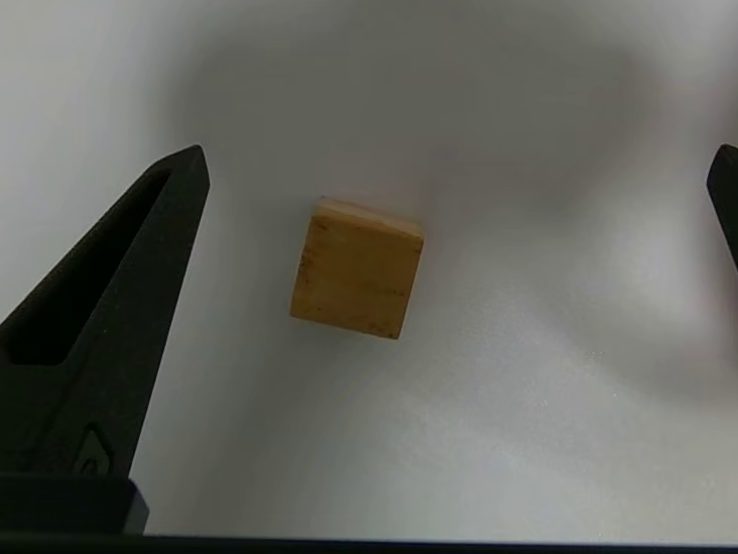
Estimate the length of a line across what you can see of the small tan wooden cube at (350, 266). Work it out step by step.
Actual span: about 2.5 cm
Edge pixels: (300, 254), (413, 283)
Span in pixels = sqrt((413 - 300)^2 + (283 - 254)^2) = 117 px
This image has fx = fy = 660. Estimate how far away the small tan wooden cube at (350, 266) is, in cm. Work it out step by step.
Distance from the camera = focal length * actual span / span in pixels = 660 * 2.5 / 117 = 14.1 cm
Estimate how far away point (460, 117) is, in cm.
16.5
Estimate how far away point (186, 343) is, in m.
0.17
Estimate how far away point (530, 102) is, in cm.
16.6
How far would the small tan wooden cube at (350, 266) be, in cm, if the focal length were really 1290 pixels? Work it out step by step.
Distance from the camera = focal length * actual span / span in pixels = 1290 * 2.5 / 117 = 27.6 cm
